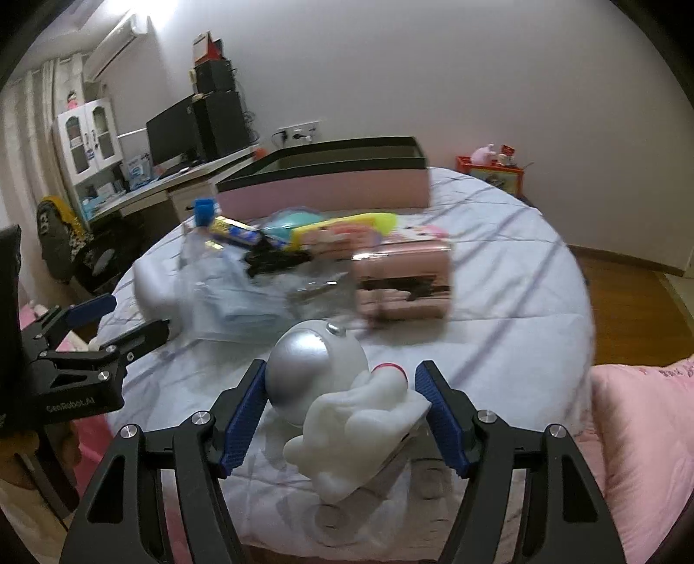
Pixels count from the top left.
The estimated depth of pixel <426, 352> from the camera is 13.4 cm.
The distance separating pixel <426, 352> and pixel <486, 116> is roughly 147.4 cm.
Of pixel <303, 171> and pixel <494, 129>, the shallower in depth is pixel <303, 171>.
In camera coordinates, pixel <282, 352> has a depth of 9.3 cm.
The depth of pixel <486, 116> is 99.9 cm.
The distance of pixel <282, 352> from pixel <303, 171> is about 25.8 cm.
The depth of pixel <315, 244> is 17.5 cm.
